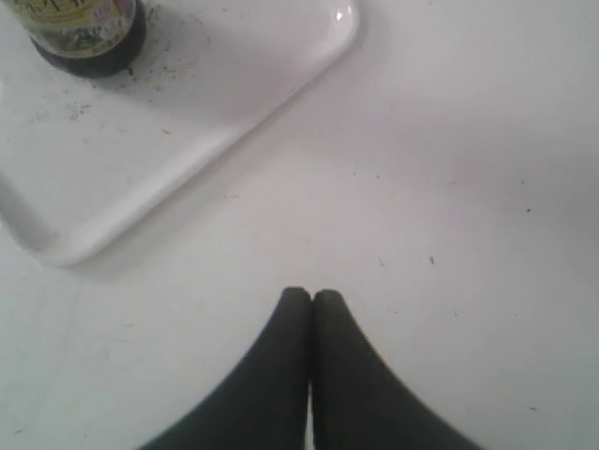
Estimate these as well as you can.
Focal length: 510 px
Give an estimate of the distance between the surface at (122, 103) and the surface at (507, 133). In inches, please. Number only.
10.2
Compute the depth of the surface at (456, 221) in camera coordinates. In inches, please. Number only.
13.5
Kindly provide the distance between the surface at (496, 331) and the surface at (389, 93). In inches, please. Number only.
6.8
